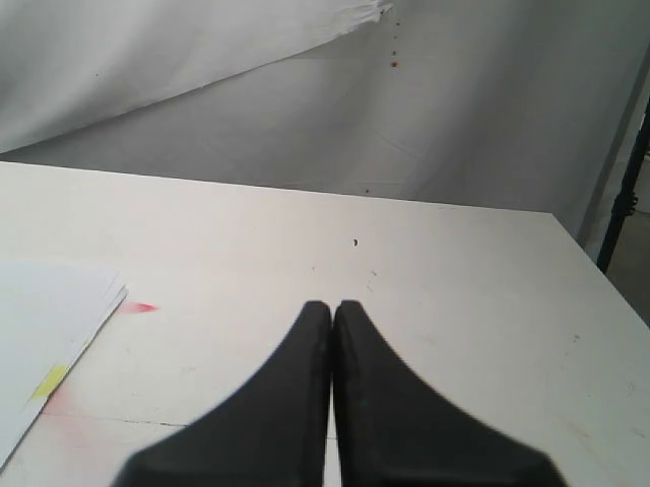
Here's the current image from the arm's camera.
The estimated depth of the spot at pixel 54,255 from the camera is 49.7 cm.
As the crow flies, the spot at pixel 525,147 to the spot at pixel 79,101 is 80.9 cm.
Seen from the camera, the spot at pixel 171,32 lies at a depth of 83.7 cm.
